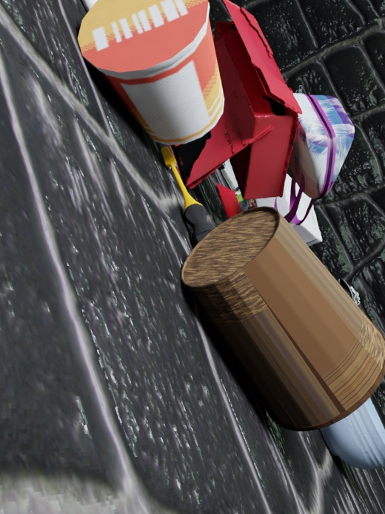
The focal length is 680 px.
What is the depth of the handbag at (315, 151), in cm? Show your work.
Edges: (310, 94), (300, 225)
Physical size ≈ 16.5 cm
Size in the image = √((310 - 300)² + (225 - 94)²) = 131 px
Depth = focal length · physical size / size in the image = 680 · 16.5 / 131 = 85.6 cm
